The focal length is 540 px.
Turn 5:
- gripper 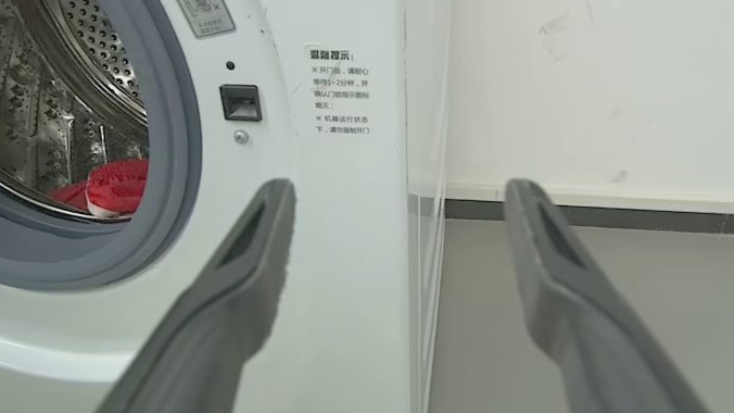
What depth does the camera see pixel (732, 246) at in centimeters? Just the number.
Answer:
90.0
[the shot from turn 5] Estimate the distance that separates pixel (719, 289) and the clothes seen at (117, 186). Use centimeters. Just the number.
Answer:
85.5
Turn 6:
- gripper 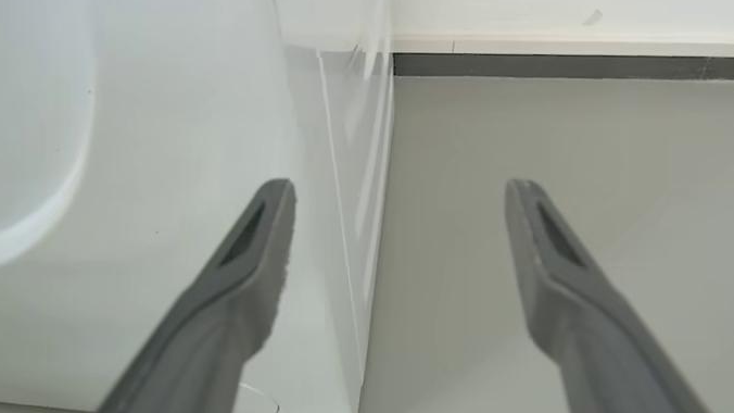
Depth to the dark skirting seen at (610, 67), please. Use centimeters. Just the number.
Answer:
82.4
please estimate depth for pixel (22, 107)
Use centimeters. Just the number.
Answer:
25.8
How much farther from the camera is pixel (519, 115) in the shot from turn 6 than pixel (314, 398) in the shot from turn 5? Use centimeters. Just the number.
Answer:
36.8
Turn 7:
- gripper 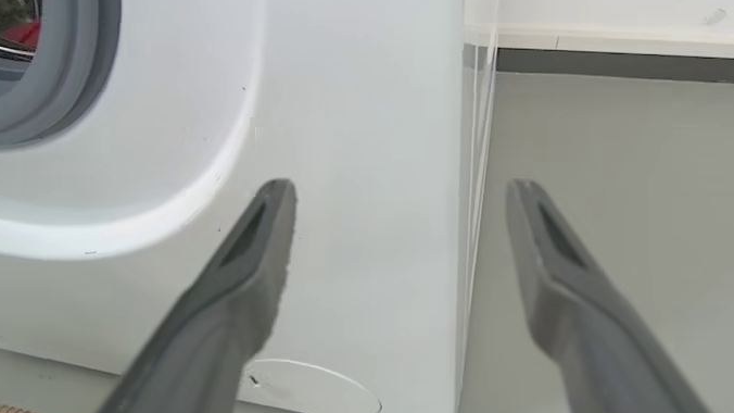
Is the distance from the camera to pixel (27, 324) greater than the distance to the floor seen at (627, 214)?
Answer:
nope
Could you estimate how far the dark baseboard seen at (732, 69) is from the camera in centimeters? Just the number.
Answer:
74.1
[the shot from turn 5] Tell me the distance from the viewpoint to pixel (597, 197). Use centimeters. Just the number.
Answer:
92.6
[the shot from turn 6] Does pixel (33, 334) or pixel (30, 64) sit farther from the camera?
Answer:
pixel (33, 334)
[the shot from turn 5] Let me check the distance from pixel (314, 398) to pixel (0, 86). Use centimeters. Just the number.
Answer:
52.0
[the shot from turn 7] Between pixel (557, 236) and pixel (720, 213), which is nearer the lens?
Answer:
pixel (557, 236)
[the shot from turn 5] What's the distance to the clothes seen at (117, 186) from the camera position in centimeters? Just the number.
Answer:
51.1
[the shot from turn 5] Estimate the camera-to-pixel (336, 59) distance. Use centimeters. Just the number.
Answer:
26.6
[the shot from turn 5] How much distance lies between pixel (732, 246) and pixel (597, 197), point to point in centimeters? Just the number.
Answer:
24.4
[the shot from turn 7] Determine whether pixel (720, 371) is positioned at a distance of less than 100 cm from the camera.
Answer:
yep
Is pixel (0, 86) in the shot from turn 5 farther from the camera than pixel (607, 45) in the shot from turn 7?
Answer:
nope
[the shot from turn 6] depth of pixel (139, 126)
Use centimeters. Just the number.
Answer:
23.1
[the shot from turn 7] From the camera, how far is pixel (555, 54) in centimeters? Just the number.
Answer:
80.6
